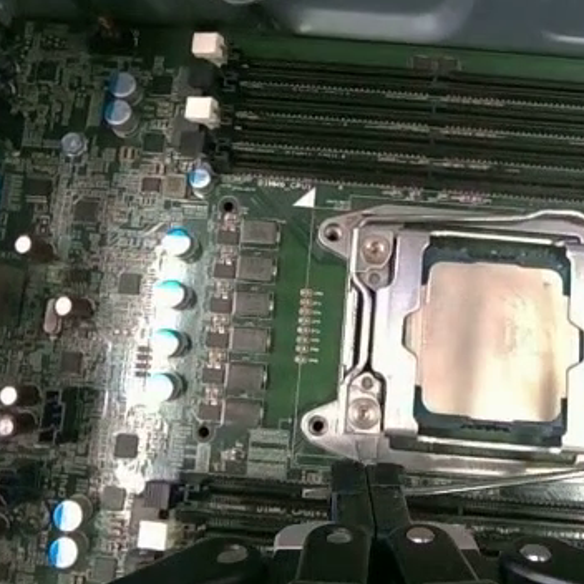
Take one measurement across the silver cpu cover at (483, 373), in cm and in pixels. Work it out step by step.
Real size ≈ 7.4 cm
Opposite edges: (482, 475), (487, 214)
Apparent size = √((487 − 482)² + (475 − 214)²) = 261 px
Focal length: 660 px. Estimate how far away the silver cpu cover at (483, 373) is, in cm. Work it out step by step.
Depth = focal length × real size ÷ apparent size = 660 × 7.4 ÷ 261 = 18.7 cm
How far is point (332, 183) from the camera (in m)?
0.199
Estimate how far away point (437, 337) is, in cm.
18.4
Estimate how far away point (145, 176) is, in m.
0.200
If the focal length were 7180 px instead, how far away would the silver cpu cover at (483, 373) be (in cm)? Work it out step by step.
Depth = focal length × real size ÷ apparent size = 7180 × 7.4 ÷ 261 = 203.6 cm
